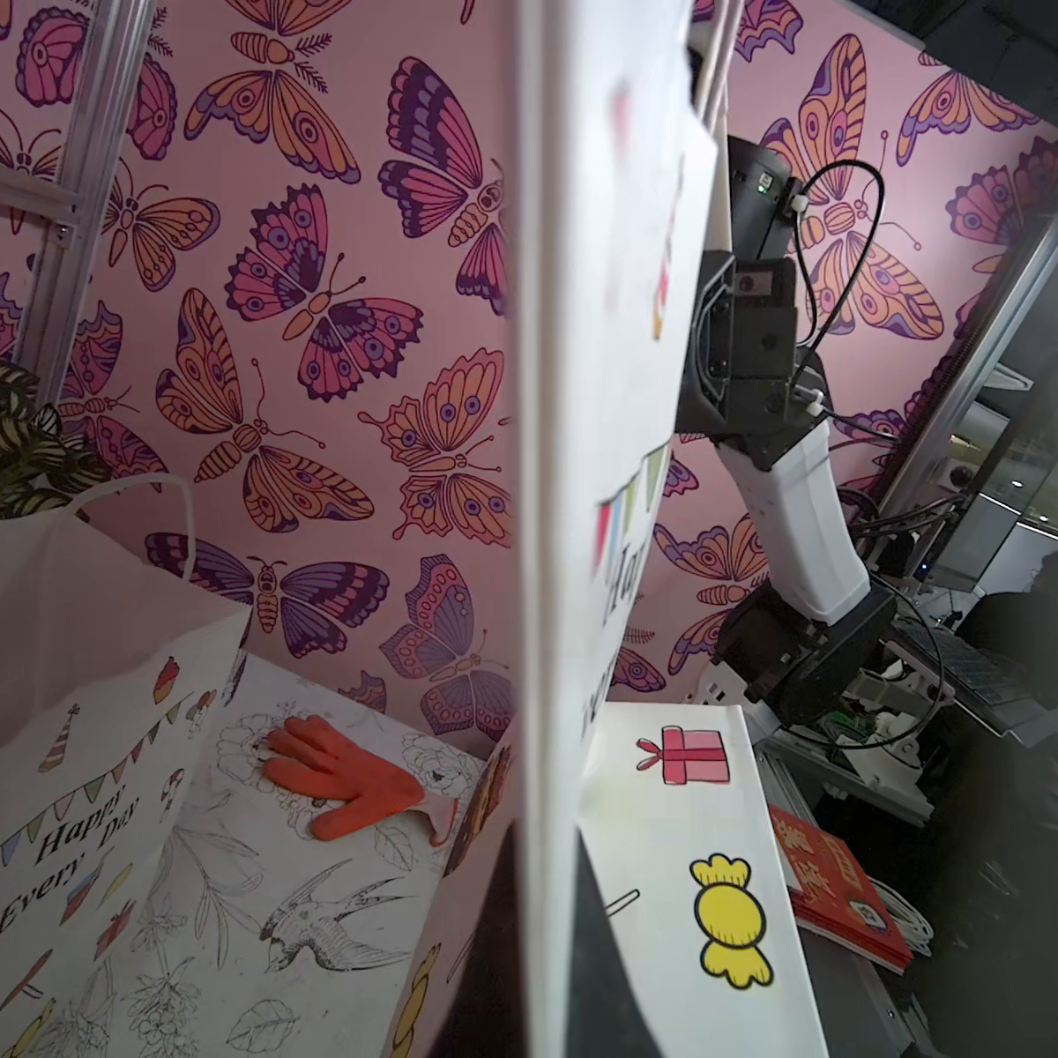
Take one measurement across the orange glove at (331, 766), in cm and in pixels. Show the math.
Physical span ≈ 14.3 cm
Opposite edges: (292, 718), (377, 822)
Span in pixels = √((377 - 292)² + (822 - 718)²) = 134 px
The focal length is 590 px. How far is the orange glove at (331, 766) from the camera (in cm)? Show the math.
Distance = focal length · physical span / span in pixels = 590 · 14.3 / 134 = 63.0 cm
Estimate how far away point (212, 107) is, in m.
0.649
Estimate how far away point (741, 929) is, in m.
0.153
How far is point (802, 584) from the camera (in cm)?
45.0
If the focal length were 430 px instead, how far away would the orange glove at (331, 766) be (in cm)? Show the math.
Distance = focal length · physical span / span in pixels = 430 · 14.3 / 134 = 45.9 cm
